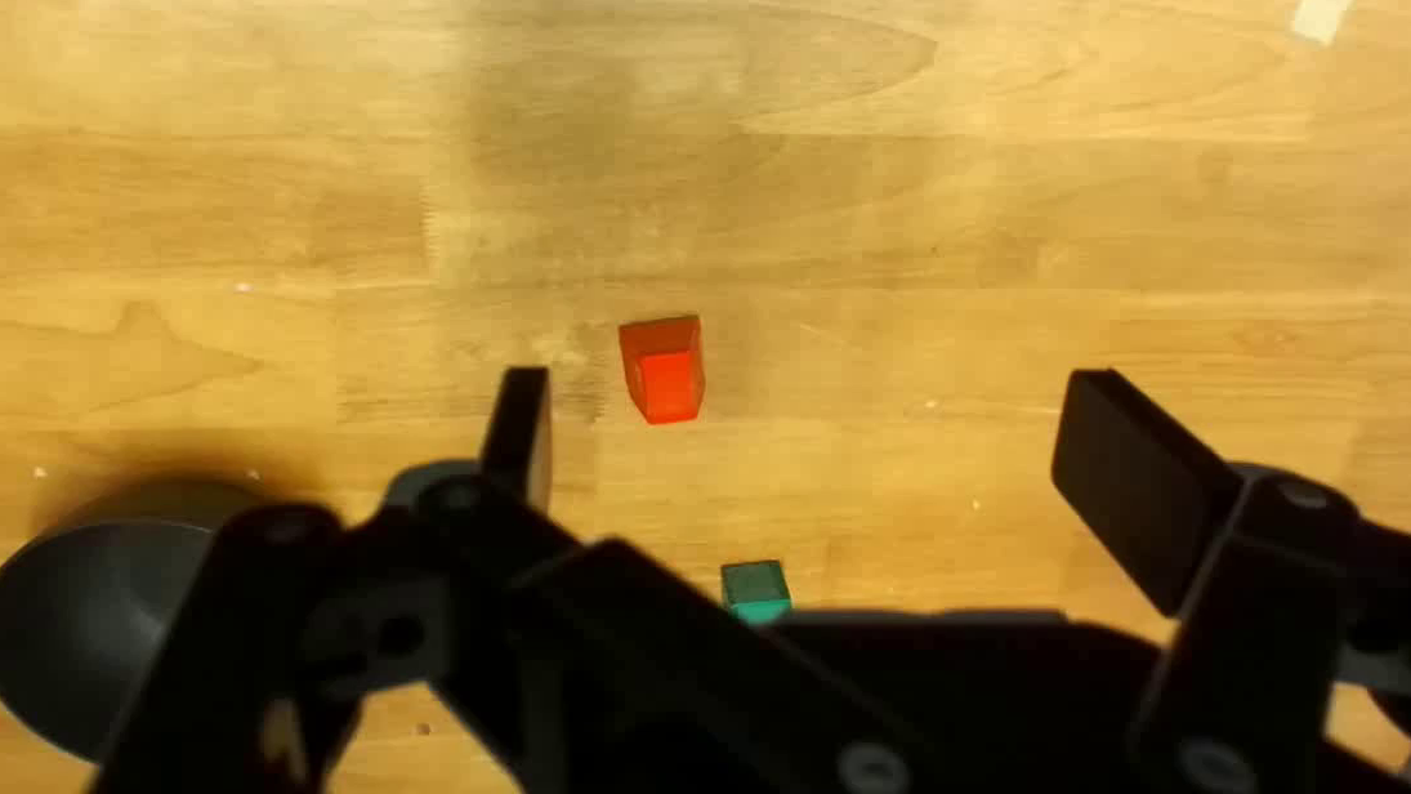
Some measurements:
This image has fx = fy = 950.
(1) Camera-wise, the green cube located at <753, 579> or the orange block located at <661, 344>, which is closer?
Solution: It looks like the orange block is nearer.
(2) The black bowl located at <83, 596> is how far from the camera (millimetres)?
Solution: Roughly 482 mm.
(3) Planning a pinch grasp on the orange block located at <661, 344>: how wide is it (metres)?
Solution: Roughly 0.037 m.
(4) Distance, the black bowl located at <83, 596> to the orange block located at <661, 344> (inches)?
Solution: Approximately 12.7 in.
